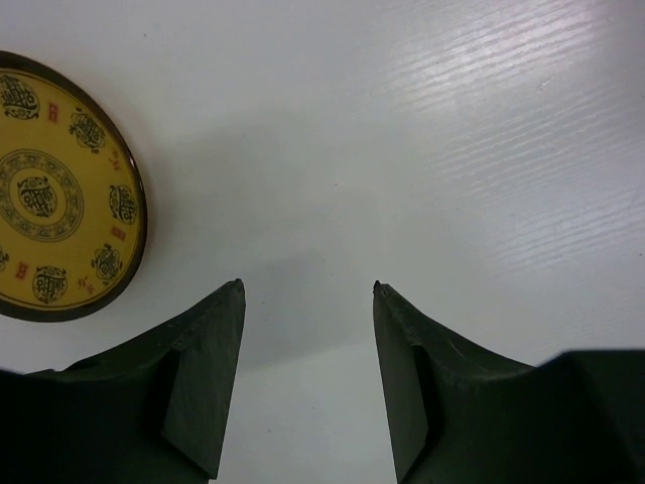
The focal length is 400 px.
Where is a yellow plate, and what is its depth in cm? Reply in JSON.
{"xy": [73, 199], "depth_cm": 22.7}
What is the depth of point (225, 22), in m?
0.197
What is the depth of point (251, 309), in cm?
24.6
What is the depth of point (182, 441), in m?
0.087
